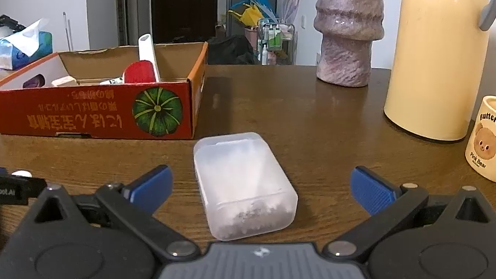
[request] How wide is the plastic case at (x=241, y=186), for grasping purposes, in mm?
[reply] 62 millimetres.
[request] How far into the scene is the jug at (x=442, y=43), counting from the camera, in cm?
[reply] 27.6 centimetres.
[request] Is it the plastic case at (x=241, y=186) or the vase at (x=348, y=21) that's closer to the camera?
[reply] The plastic case.
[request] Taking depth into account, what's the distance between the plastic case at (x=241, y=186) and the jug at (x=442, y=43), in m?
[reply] 0.283 metres.
